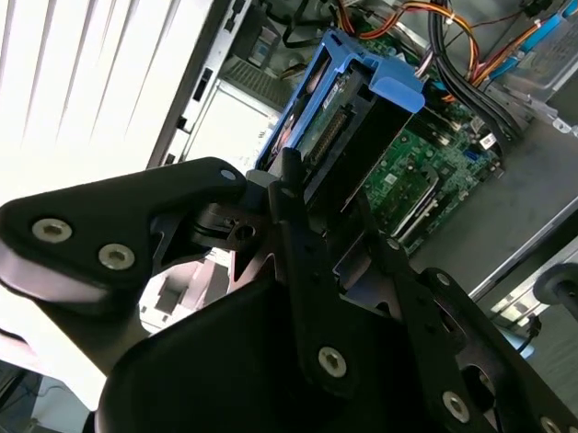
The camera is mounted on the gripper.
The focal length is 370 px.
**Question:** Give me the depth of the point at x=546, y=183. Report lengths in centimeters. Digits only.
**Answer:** 37.4

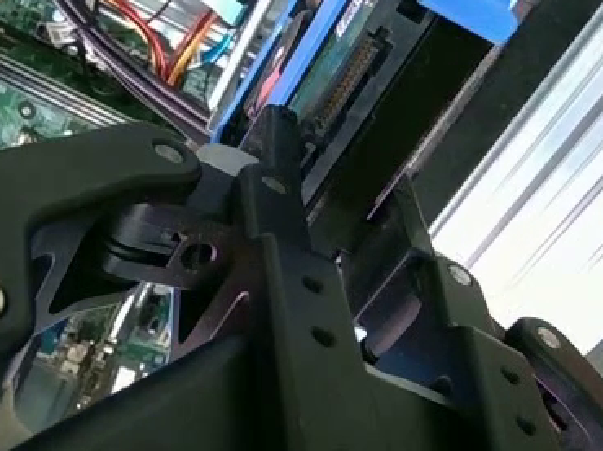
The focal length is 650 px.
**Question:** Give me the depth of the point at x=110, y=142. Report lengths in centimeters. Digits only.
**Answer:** 10.5

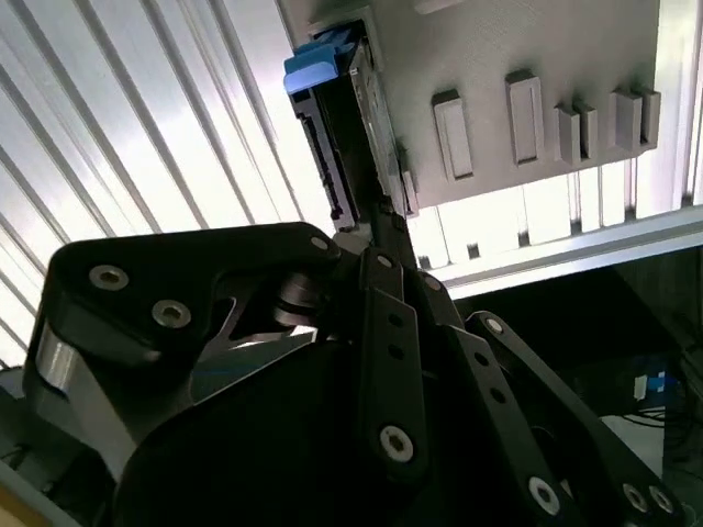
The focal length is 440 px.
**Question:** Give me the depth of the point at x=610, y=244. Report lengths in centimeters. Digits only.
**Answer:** 34.0

